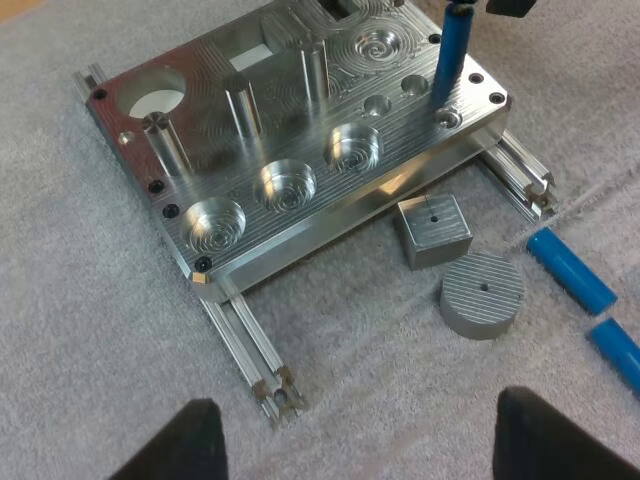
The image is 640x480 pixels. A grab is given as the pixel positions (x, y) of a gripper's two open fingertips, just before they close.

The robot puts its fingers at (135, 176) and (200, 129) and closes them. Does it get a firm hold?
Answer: Yes

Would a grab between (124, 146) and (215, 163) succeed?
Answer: Yes

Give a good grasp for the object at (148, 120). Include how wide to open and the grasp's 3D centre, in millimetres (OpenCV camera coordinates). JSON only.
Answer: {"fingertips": [[141, 164], [198, 140]], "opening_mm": 38, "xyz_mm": [-103, -63, 388]}

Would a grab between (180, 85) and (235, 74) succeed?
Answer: No

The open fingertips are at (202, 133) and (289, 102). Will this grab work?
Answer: Yes

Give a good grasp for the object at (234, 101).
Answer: [[217, 123], [273, 108]]

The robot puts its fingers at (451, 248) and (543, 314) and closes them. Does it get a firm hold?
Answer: No

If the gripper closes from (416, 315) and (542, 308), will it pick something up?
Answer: Yes

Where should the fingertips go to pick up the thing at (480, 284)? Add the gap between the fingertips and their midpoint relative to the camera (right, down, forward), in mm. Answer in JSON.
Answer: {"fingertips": [[425, 283], [532, 321]], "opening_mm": 70, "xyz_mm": [94, 33, 395]}

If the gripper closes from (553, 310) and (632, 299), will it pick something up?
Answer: Yes

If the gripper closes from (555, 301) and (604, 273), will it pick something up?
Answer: Yes

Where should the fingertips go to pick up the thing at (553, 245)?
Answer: [[544, 289], [590, 259]]

